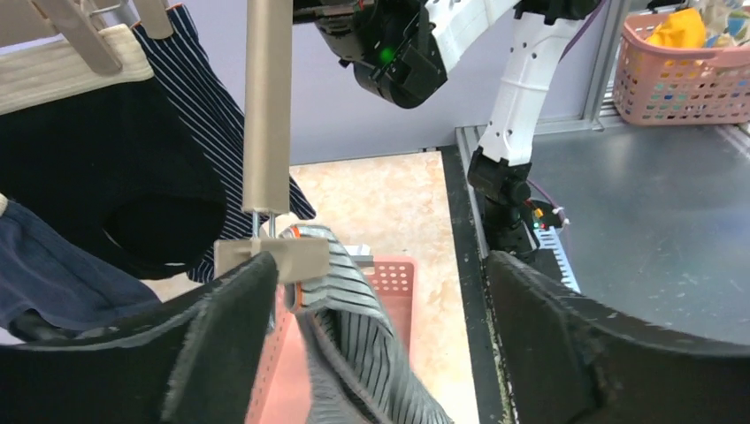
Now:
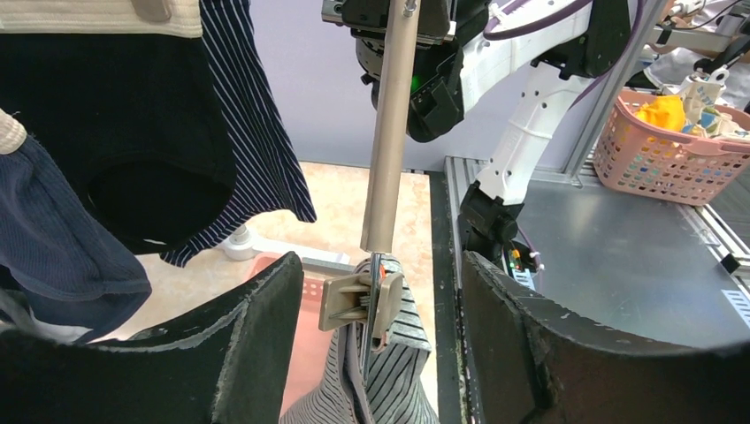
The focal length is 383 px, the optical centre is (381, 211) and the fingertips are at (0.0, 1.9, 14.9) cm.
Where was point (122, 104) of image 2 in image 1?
[107, 151]
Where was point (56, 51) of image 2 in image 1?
[42, 120]
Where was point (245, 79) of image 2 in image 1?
[214, 103]
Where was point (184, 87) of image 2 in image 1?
[153, 123]
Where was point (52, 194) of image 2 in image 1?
[45, 245]
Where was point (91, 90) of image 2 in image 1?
[79, 145]
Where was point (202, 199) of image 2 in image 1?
[201, 218]
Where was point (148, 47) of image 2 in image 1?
[112, 97]
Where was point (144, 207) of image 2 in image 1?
[154, 235]
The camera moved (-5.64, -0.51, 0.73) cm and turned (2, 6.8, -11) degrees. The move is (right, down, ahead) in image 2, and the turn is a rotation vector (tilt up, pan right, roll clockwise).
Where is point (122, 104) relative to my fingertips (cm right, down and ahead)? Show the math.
In image 1: (107, 151)
Lens distortion: small
Without the rotation = (107, 151) rotated by (-2, -6.8, 11) degrees = (52, 99)
Shift in x = 52 - 122 = -70 px
Pixels from centre = 52 - 381 = -329 px
Depth = (focal length · move right - pixels from centre · move ahead) / shift = (383 · (-5.64) - (-329) · 0.73) / (-70) = (-2160.12 - (-240.17)) / (-70) = -1919.95 / (-70) = 27.4 cm
Right of the camera ≈ -18.7 cm
Down from the camera ≈ -7.8 cm
From the fingertips = (right, down, depth) - fingertips = (-18.7, -7.8, 27.4) - (0.0, 1.9, 14.9) = (-18.7, -9.7, 12.5) cm
Between the fingers? no
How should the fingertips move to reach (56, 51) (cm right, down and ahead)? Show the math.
In image 1: (42, 120)
Lens distortion: small
Without the rotation = (42, 120) rotated by (-2, -6.8, 11) degrees = (-18, 50)
Shift in x = -18 - 56 = -74 px
Pixels from centre = -18 - 381 = -399 px
Depth = (focal length · move right - pixels from centre · move ahead) / shift = (383 · (-5.64) - (-399) · 0.73) / (-74) = (-2160.12 - (-291.27)) / (-74) = -1868.85 / (-74) = 25.3 cm
Right of the camera ≈ -21.8 cm
Down from the camera ≈ -10.7 cm
From the fingertips = (right, down, depth) - fingertips = (-21.8, -10.7, 25.3) - (0.0, 1.9, 14.9) = (-21.8, -12.6, 10.4) cm
Between the fingers? no
